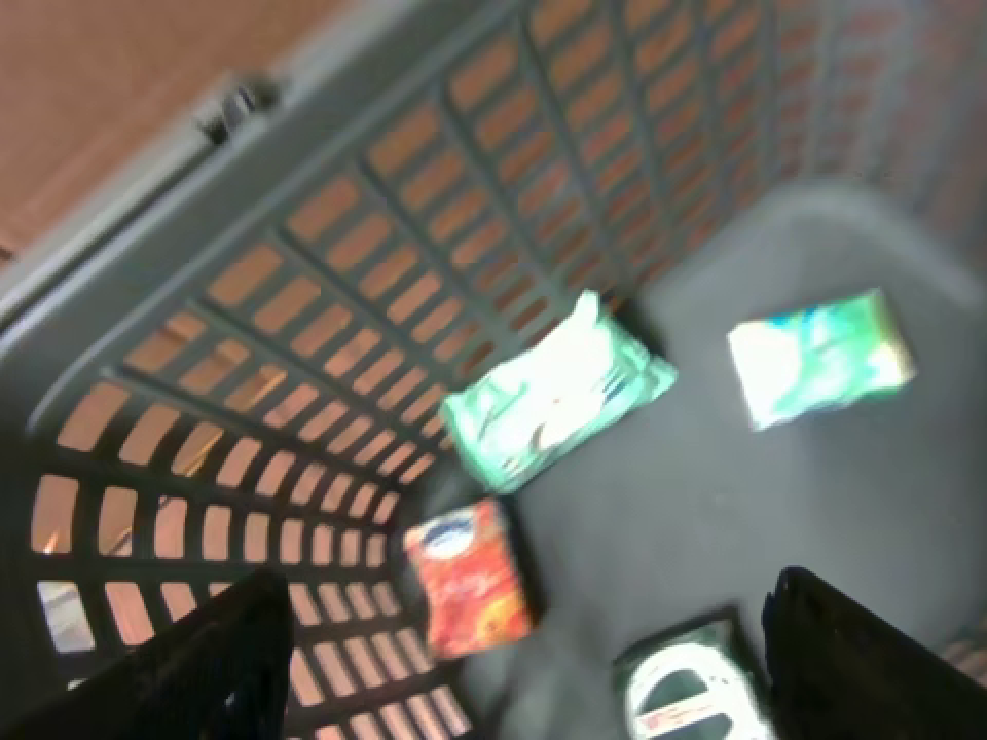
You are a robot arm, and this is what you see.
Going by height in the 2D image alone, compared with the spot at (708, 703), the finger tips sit higher.
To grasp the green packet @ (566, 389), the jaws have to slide right.
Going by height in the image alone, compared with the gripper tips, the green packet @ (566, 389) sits higher.
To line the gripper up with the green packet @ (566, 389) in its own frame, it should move 2cm to the right and 9cm down.
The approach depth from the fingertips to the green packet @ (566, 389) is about 24cm.
